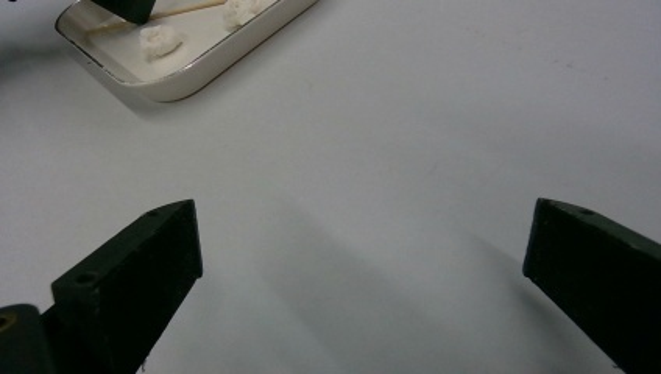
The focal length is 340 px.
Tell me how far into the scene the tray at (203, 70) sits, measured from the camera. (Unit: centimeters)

17.6

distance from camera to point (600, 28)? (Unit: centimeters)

15.6

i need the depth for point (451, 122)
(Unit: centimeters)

14.1

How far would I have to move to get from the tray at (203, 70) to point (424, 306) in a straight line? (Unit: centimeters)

15.4

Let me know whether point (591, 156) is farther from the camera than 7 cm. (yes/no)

Yes.

